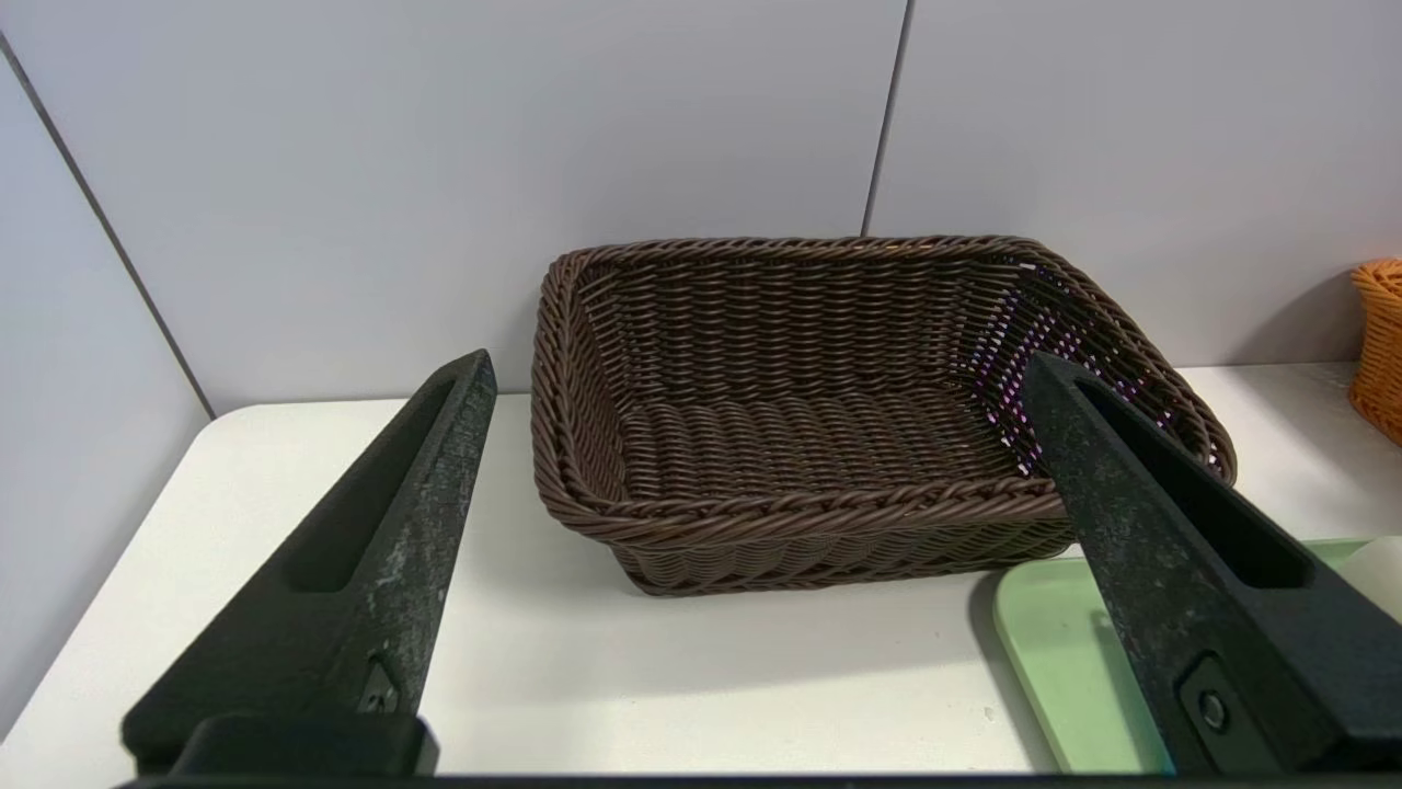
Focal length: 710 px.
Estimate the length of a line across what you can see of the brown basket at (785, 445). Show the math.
Physical span ~ 30.1 cm
Opposite edges: (532, 426), (1188, 387)
Span in the image = sqrt((1188 - 532)**2 + (426 - 387)**2) = 657 px
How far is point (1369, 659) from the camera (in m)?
0.07
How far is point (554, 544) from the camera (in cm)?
37.3
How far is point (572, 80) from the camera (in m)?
0.35
